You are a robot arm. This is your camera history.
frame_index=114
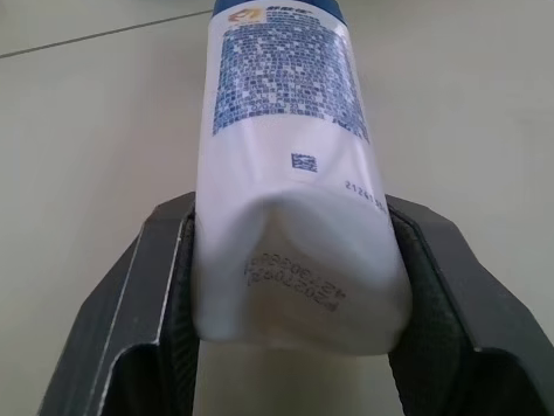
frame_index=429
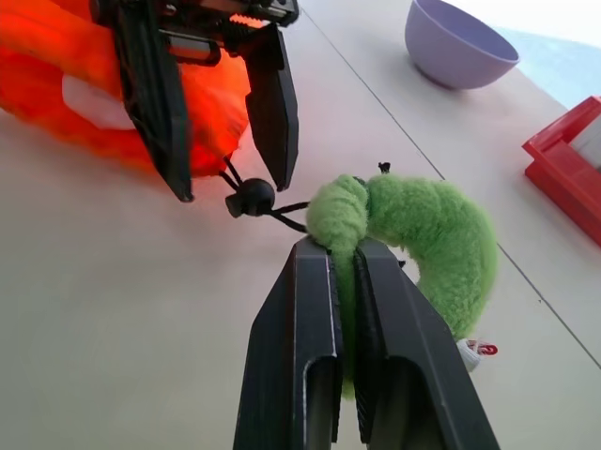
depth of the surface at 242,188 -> 6.2 inches
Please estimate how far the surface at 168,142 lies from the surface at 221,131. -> 1.8 inches
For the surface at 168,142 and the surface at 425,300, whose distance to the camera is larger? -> the surface at 168,142
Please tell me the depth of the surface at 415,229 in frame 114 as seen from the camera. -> 3.0 inches
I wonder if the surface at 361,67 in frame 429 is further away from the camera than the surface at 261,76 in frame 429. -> yep
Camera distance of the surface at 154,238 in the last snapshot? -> 6.6 inches
